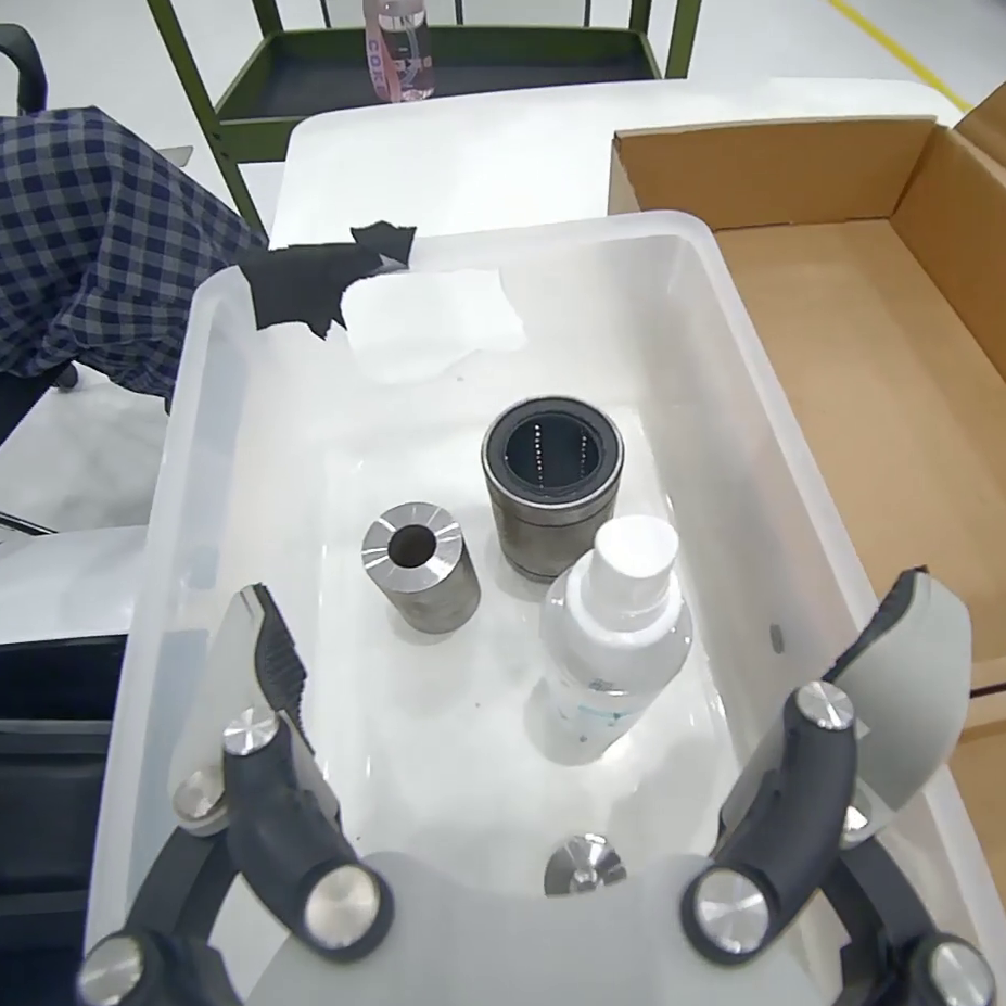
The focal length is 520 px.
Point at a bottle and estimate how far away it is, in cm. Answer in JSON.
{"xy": [397, 25], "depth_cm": 70.7}
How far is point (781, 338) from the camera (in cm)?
29.8
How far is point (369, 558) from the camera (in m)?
0.19
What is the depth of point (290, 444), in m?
0.25
